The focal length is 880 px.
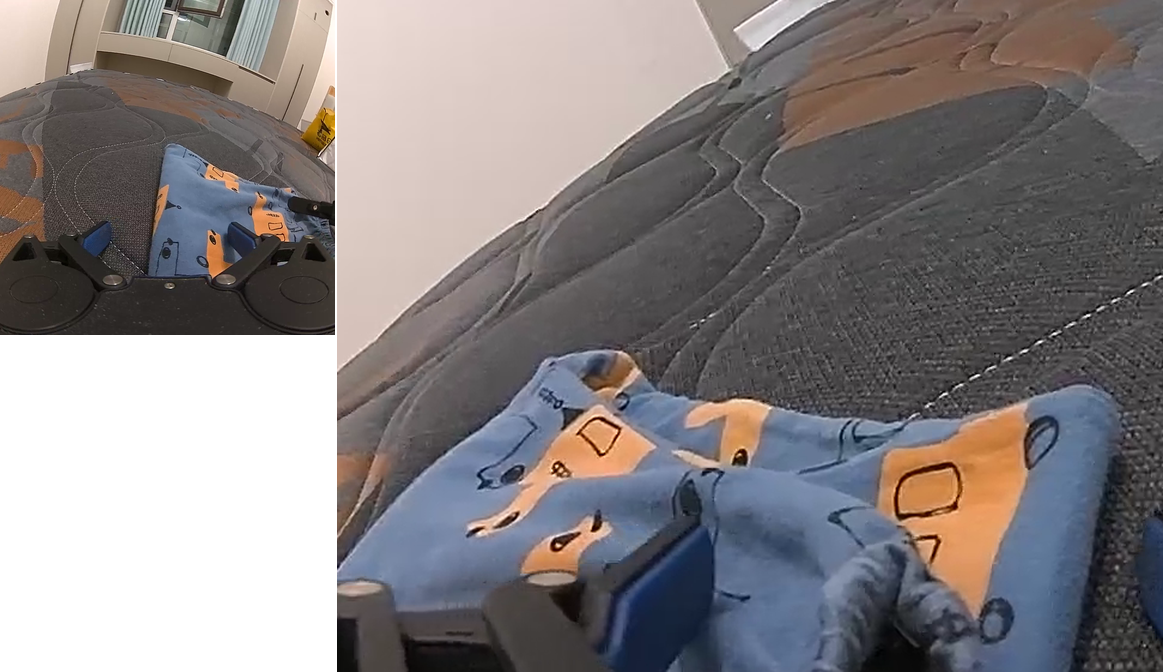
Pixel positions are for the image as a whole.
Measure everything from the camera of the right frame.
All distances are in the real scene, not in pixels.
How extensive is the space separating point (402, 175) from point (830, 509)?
1.683 m

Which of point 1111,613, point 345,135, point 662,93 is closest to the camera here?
point 1111,613

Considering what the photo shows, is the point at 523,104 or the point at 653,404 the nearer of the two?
the point at 653,404

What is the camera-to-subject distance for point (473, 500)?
0.720 ft

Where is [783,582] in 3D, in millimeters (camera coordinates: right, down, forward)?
(5, 40, 142)

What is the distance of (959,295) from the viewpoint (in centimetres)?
29.0

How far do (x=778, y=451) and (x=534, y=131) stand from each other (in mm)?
1749

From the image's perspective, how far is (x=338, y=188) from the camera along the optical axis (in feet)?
5.058

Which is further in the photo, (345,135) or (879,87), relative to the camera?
(345,135)

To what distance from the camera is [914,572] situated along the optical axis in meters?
0.124

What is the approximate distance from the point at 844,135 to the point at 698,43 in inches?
69.73

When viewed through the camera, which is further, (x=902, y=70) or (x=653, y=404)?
(x=902, y=70)

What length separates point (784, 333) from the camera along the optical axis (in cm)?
33.4

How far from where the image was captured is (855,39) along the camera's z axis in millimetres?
859

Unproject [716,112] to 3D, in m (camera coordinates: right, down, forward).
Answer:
(-0.038, -0.223, 0.879)

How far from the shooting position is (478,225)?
68.94 inches

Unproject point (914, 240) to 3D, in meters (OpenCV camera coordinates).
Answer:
(0.065, -0.038, 0.349)

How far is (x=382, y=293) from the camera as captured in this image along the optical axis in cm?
160.3

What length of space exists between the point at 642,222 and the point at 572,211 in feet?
0.590

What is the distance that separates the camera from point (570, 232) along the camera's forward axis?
2.277 feet

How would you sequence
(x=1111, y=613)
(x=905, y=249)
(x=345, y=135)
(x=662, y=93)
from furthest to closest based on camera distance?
(x=662, y=93) > (x=345, y=135) > (x=905, y=249) > (x=1111, y=613)

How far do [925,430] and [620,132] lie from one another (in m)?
1.916

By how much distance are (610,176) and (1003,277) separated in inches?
23.56
